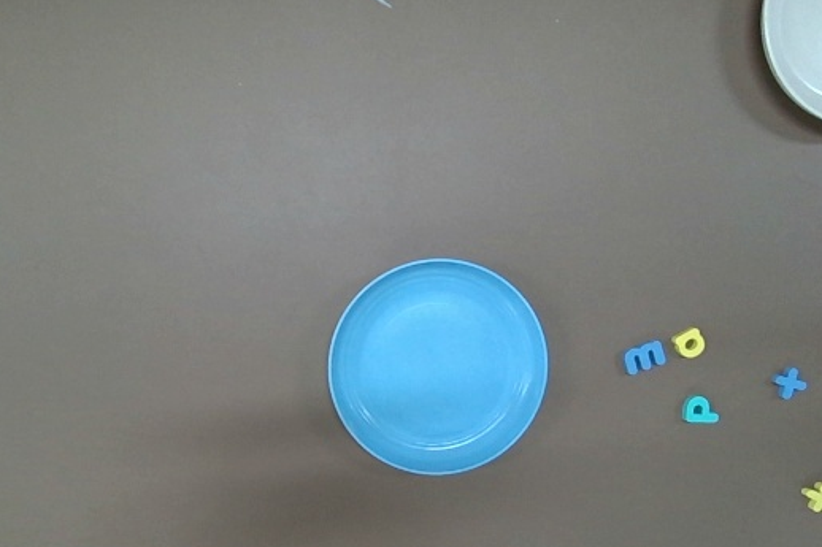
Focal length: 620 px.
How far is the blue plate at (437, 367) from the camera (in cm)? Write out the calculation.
Physical size ≈ 19.6 cm
Opposite edges: (329, 366), (546, 366)
Apparent size = 546 - 329 = 217 px
Distance = focal length * physical size / apparent size = 620 * 19.6 / 217 = 56.0 cm
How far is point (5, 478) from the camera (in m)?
0.591
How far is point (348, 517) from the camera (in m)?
0.595
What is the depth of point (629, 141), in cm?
54.8
